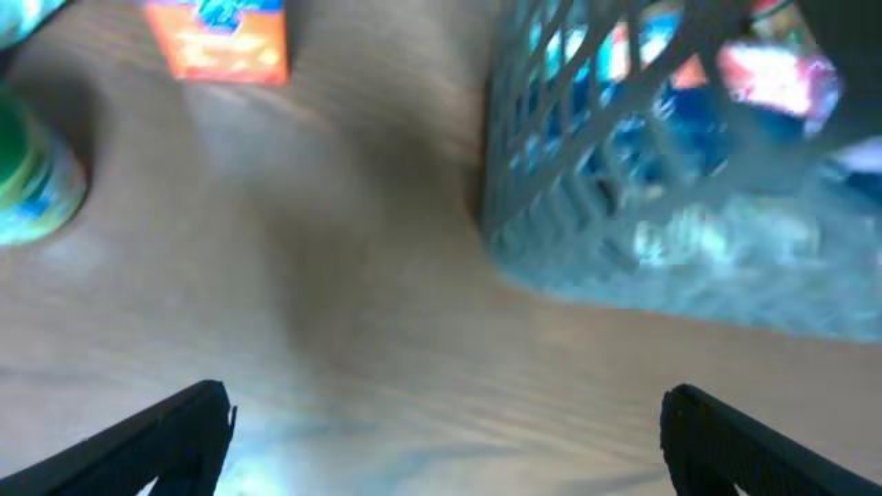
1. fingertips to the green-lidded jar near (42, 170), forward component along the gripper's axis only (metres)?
0.135 m.
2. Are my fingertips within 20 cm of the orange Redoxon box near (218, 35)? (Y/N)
N.
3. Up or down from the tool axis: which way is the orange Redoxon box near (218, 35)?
Up.
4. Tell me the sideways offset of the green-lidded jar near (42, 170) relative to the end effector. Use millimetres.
Left 192 mm.
